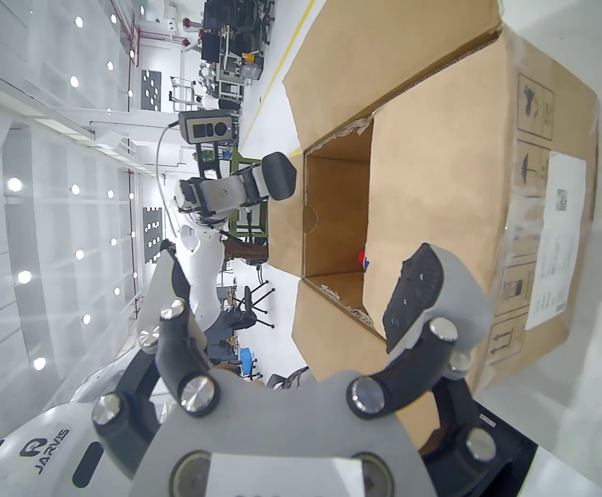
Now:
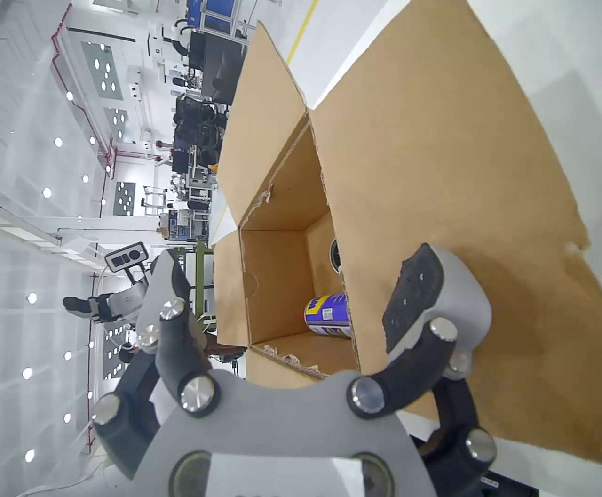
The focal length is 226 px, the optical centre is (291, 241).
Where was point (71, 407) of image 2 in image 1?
[119, 283]
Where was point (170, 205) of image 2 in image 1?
[199, 101]
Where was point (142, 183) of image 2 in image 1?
[168, 73]
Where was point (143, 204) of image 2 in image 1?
[170, 98]
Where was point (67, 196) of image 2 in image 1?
[93, 86]
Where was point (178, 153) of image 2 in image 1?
[208, 35]
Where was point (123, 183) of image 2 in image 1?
[148, 72]
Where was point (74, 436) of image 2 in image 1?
[123, 305]
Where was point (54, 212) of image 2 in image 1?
[83, 103]
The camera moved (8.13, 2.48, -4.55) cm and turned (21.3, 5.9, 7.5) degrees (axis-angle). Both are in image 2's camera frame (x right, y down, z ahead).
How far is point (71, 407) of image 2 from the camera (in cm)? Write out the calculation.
Same point in image 1: (119, 283)
Lens distortion: too large to triangulate
Estimated depth: about 435.6 cm
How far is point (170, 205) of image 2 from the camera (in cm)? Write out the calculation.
Same point in image 1: (199, 101)
Lens distortion: small
With the camera's turn undone = (199, 101) rotated by (-21.3, -5.9, -7.5) degrees = (174, 208)
Shift in x = 174 - 170 = 4 px, too small to triangulate
Estimated depth: about 577.0 cm
